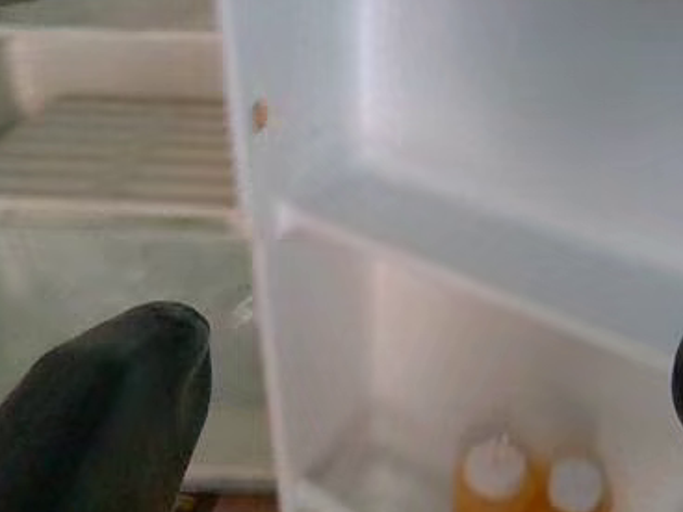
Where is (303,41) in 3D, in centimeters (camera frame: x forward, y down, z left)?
(38.0, -10.5, 1.8)

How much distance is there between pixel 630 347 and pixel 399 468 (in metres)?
0.29

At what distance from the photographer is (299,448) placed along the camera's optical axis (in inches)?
20.22

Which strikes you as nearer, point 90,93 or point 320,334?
point 320,334

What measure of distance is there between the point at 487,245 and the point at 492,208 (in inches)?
1.28

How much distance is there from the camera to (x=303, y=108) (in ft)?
1.30

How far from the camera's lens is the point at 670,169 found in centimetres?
32.6

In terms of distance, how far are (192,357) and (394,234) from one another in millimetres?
294

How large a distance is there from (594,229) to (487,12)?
4.50 inches

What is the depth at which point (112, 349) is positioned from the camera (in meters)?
0.08

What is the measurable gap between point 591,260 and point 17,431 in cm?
32.1

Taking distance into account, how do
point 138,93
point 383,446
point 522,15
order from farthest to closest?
point 138,93 > point 383,446 > point 522,15

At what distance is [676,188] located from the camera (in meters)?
0.33

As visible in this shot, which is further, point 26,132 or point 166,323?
point 26,132

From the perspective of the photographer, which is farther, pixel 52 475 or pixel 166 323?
pixel 166 323

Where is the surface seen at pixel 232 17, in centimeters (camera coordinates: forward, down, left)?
(35.2, -10.7, 4.8)

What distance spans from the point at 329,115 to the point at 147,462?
344 millimetres

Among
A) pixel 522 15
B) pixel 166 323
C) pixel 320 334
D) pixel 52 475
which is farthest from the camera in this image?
pixel 320 334

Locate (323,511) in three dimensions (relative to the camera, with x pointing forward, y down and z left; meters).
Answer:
(0.522, 0.178, 0.012)

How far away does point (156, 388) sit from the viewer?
83 mm

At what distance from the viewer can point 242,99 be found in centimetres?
37.3

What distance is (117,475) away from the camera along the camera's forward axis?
0.07 metres

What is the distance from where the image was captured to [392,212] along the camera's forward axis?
15.79 inches
